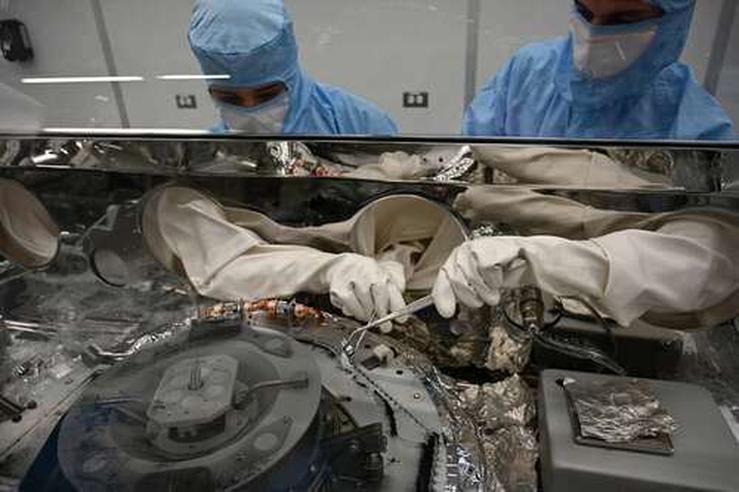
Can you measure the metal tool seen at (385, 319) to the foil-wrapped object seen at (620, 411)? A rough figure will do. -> Approximately 370 mm
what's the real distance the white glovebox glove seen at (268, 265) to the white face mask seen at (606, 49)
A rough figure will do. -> Approximately 794 mm
